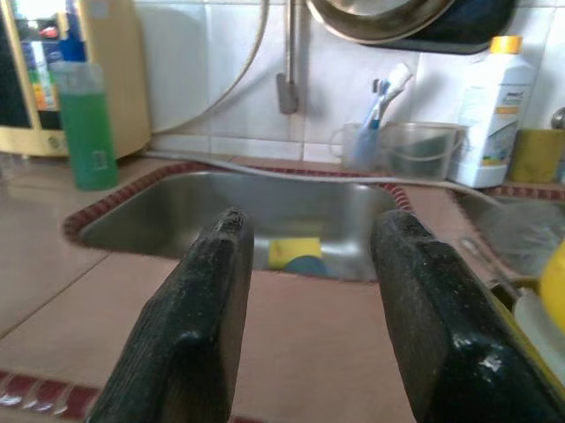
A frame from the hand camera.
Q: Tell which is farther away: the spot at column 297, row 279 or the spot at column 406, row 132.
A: the spot at column 406, row 132
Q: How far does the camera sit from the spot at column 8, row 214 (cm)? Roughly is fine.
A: around 42cm
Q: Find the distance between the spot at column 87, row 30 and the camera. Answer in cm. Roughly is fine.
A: around 50cm
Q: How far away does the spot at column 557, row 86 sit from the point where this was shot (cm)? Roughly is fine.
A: around 59cm
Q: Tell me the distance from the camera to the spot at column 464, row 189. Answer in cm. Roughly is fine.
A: around 56cm
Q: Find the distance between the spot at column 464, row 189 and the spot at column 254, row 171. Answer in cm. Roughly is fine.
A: around 35cm
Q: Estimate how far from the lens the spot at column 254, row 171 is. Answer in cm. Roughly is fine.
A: around 64cm
